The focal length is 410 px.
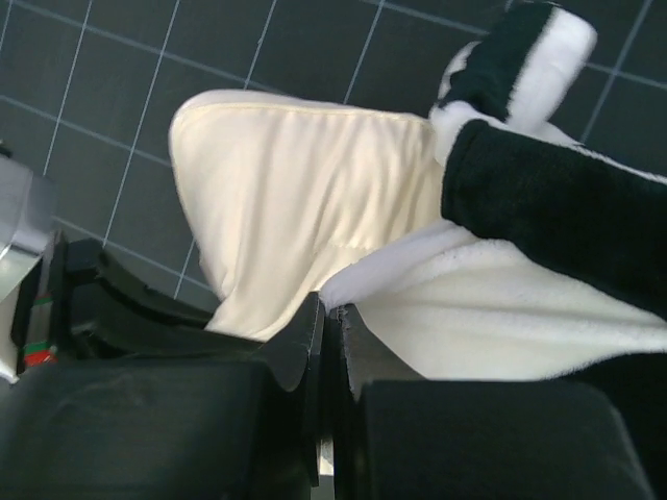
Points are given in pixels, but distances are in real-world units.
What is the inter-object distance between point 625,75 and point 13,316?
44.7 centimetres

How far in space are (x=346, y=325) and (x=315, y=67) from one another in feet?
1.15

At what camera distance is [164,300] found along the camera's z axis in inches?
8.52

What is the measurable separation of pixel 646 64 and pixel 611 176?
0.816ft

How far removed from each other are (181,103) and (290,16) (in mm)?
143

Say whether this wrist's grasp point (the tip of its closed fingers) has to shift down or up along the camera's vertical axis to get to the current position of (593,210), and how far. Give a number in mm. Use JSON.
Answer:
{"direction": "up", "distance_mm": 35}

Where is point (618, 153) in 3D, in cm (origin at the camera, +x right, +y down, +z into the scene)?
(24.4, -8.2, 34.7)

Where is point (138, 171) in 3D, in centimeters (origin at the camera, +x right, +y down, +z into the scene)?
(-21.6, -8.6, 44.4)

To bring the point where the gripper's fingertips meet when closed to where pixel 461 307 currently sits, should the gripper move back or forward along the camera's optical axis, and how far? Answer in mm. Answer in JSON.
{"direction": "forward", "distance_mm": 34}

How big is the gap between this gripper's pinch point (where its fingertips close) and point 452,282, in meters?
0.07

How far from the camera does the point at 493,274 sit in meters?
0.18

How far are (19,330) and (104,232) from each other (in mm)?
341

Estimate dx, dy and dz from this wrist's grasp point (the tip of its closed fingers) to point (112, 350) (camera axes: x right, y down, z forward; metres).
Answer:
(-0.090, 0.024, 0.019)

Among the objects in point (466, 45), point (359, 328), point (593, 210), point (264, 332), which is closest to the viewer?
point (359, 328)

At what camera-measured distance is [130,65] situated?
1.432 ft

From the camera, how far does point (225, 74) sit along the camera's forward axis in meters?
0.41

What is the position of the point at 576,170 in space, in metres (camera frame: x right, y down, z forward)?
(0.105, -0.035, 0.176)

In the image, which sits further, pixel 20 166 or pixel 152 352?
pixel 152 352

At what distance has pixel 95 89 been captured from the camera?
44.8 cm

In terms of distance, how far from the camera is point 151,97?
0.43 meters

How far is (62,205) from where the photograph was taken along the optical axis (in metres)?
0.47

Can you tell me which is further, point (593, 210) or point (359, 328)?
point (593, 210)

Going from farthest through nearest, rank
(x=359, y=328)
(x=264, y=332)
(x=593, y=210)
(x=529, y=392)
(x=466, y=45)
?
(x=466, y=45)
(x=264, y=332)
(x=593, y=210)
(x=359, y=328)
(x=529, y=392)

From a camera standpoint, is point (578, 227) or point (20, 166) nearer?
point (20, 166)

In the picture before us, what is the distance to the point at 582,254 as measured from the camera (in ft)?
0.59

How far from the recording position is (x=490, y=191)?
0.18 meters

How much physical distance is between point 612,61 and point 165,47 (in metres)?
0.43
